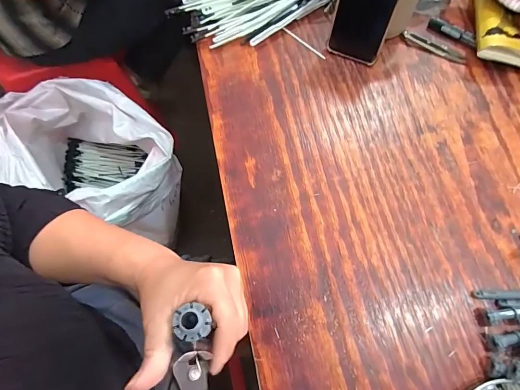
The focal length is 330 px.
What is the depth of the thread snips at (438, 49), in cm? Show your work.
Edges: (402, 34), (466, 60)
True size ≈ 10.2 cm
Size in the image = √((466 - 402)² + (60 - 34)²) = 69 px
Depth = focal length × true size / size in the image = 330 × 10.2 / 69 = 48.8 cm
